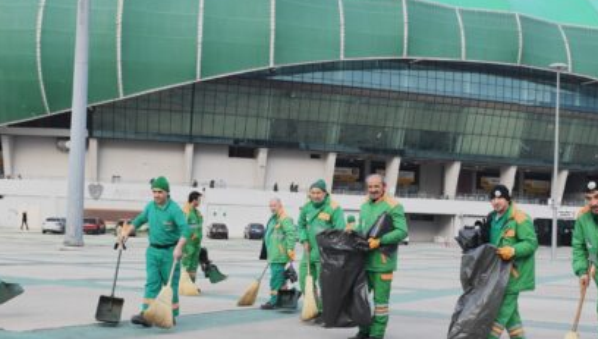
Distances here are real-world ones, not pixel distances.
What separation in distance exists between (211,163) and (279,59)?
10.2m

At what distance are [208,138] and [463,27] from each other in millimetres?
21627

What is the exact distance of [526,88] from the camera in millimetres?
71822

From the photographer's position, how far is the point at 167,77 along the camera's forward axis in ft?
193

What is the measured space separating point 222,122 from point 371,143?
40.8 ft

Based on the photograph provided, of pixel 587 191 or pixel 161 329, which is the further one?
pixel 161 329

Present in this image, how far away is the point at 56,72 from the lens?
5750 centimetres

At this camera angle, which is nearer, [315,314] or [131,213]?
[315,314]

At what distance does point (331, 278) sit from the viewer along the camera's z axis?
9.98 metres

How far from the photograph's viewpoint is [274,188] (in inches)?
2547

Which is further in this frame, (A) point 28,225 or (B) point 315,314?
(A) point 28,225

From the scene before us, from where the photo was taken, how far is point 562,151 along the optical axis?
74.8m

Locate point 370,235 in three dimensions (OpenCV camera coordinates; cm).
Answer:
(78, 72, 949)

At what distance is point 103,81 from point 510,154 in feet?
116

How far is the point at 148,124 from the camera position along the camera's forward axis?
62619 millimetres

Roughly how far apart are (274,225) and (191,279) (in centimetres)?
246

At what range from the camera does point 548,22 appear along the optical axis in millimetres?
71096

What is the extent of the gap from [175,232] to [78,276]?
766cm

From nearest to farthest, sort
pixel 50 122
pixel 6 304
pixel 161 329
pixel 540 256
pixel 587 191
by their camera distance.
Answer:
1. pixel 587 191
2. pixel 161 329
3. pixel 6 304
4. pixel 540 256
5. pixel 50 122

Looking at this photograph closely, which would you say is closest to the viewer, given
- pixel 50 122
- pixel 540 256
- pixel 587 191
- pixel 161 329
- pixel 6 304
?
pixel 587 191

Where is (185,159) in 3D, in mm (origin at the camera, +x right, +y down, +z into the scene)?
(-8527, -772, 64310)

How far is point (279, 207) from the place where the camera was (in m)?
13.2

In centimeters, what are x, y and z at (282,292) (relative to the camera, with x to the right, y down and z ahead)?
(-25, 178, 1249)
